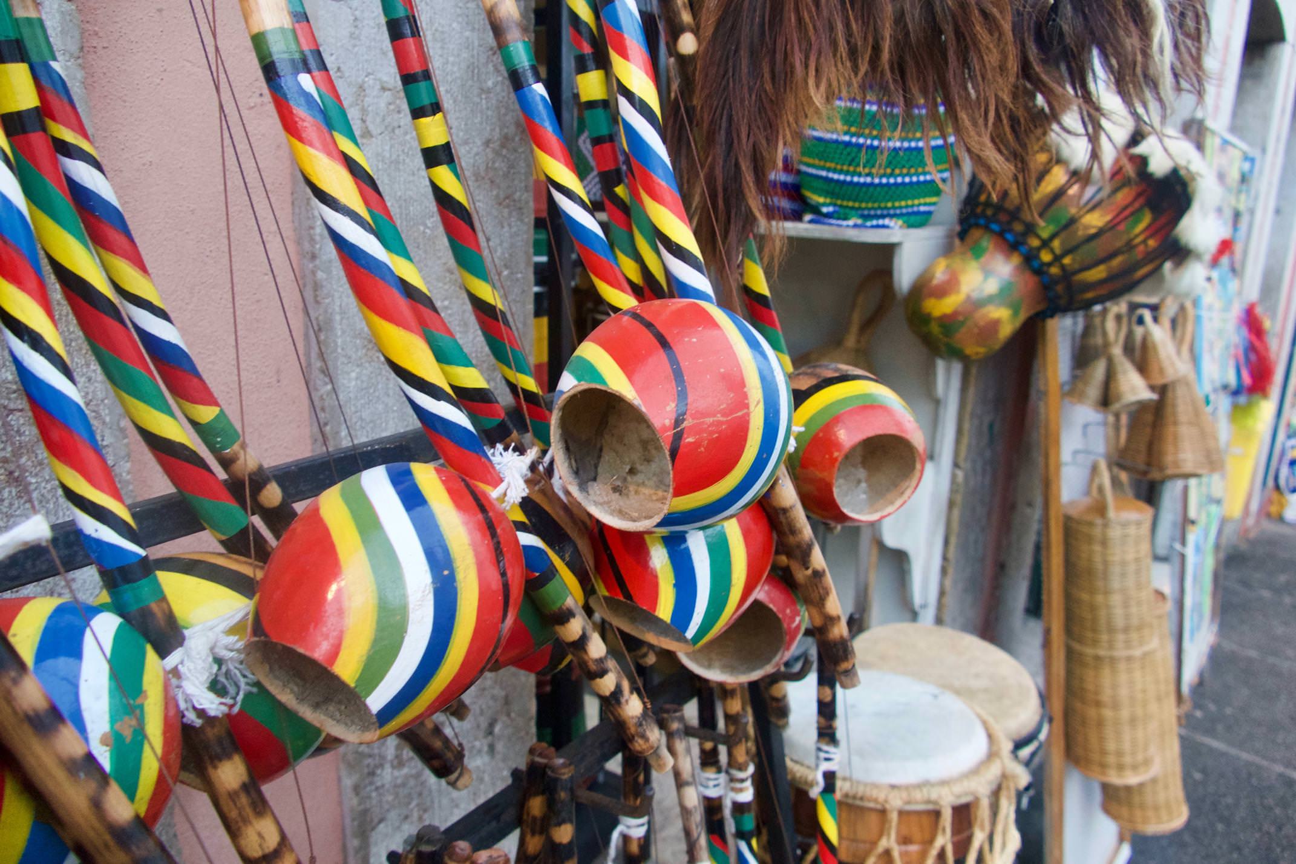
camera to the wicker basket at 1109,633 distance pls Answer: The estimated depth of the wicker basket at 1109,633 from the camera is 146.9cm.
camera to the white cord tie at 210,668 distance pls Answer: The estimated depth of the white cord tie at 210,668 from the camera is 51.7cm.
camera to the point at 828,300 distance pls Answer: The estimated depth of the point at 828,300 from the camera is 142.7cm.
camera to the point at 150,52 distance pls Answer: The estimated depth of the point at 150,52 from the camera is 77.4cm.
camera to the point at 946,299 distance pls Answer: The estimated depth of the point at 946,299 from the camera is 123.4cm.
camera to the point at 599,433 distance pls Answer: The estimated depth of the point at 599,433 from the camera is 61.4cm.
